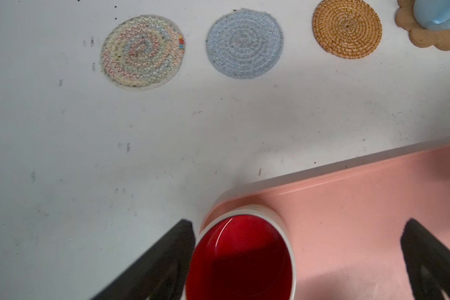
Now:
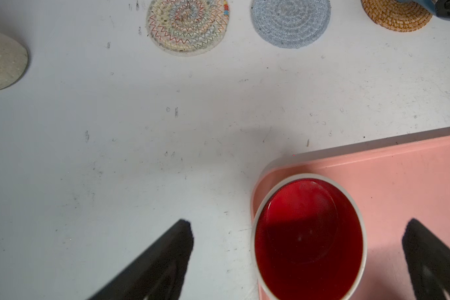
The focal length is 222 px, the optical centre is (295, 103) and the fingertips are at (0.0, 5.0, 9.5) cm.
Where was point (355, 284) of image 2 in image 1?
out of view
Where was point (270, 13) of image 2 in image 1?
[224, 45]
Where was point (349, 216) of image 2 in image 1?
[287, 247]
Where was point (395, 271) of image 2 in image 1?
[344, 296]
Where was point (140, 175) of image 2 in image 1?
[88, 214]
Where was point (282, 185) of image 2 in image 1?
[219, 221]
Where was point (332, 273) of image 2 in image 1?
out of view
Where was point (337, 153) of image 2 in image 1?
[288, 181]
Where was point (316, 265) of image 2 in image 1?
[261, 296]
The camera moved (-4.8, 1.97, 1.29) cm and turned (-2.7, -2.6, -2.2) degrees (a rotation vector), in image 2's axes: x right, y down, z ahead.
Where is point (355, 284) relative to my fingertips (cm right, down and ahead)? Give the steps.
In image 1: out of view, so can't triangulate
Depth by eye ~ 15.1 cm
Right of the camera ~ 4.1 cm
Down from the camera ~ 11.5 cm
Offset = (right, down, depth) - fingertips = (4.1, 11.5, 15.1) - (0.0, 5.0, 9.5) = (4.1, 6.5, 5.6) cm
Is that point where the fingertips would close? no
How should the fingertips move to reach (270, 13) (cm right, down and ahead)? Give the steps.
In image 1: (224, 45)
Lens distortion: small
Corrected for the turn = (224, 45) rotated by (2.7, 2.6, 2.2) degrees = (237, 32)
Shift in x = 237 - 270 = -33 px
Pixels from centre = 237 - 295 = -58 px
Depth = (focal length * move right - pixels from centre * move ahead) / shift = (222 * (-4.8) - (-58) * 1.29) / (-33) = (-1065.6 - (-74.82)) / (-33) = -990.78 / (-33) = 30.0 cm
Right of the camera ~ -3.5 cm
Down from the camera ~ -11.4 cm
Offset = (right, down, depth) - fingertips = (-3.5, -11.4, 30.0) - (0.0, 5.0, 9.5) = (-3.5, -16.4, 20.5) cm
Is that point where the fingertips would close? no
